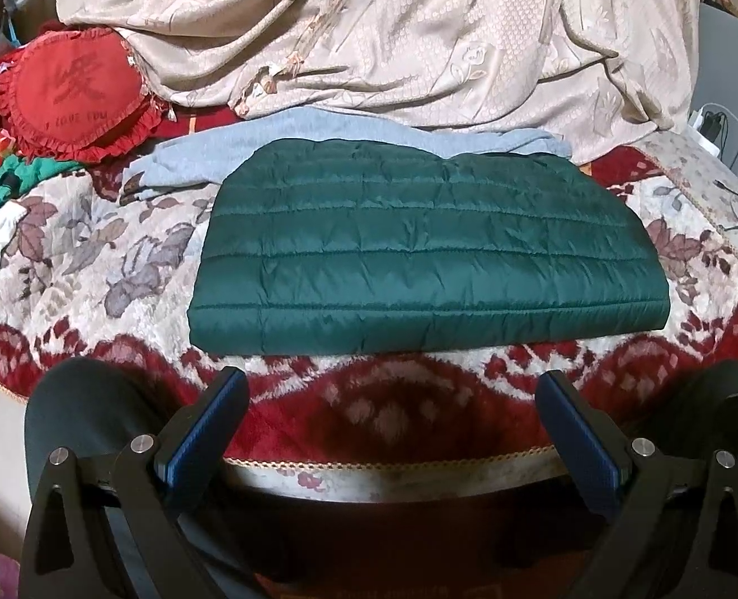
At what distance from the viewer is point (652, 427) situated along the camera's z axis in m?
0.247

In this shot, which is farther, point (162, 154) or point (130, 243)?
point (162, 154)

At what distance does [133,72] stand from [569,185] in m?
0.779

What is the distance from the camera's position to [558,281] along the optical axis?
0.794 feet

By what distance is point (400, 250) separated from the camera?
25.1 cm

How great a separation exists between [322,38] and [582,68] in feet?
1.743

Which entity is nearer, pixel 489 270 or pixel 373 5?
pixel 489 270

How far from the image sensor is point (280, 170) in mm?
323

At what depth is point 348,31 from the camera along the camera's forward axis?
51.0 cm

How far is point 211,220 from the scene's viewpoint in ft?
0.948

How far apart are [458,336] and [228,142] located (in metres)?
0.495

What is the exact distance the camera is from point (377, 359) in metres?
0.283

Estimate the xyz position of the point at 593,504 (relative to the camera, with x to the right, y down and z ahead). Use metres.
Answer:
(0.056, 0.054, 0.063)

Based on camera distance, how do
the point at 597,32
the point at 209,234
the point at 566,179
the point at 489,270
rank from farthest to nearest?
the point at 597,32
the point at 566,179
the point at 209,234
the point at 489,270

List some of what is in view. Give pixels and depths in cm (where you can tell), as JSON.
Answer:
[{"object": "large beige patterned cloth", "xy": [396, 15], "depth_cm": 47.9}, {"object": "red heart cushion", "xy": [75, 94]}, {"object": "dark green quilted jacket", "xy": [424, 245], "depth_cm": 25.1}, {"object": "grey garment", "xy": [298, 124], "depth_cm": 53.4}]

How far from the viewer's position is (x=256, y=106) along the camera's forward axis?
0.528 m

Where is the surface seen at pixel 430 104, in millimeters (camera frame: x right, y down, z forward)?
(109, -356, 553)

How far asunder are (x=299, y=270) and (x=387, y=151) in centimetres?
18.2
